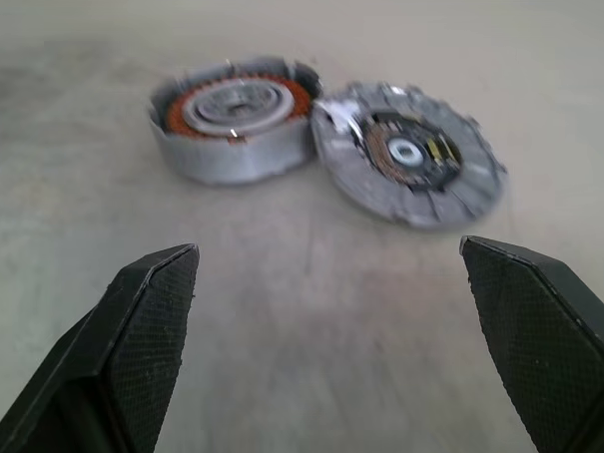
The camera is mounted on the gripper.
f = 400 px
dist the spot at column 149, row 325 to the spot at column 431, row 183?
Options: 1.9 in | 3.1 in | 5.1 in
5.1 in
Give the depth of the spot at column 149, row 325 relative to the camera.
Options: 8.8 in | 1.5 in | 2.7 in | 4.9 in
2.7 in
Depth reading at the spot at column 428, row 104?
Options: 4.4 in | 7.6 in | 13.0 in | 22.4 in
7.6 in
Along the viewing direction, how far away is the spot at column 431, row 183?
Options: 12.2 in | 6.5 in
6.5 in
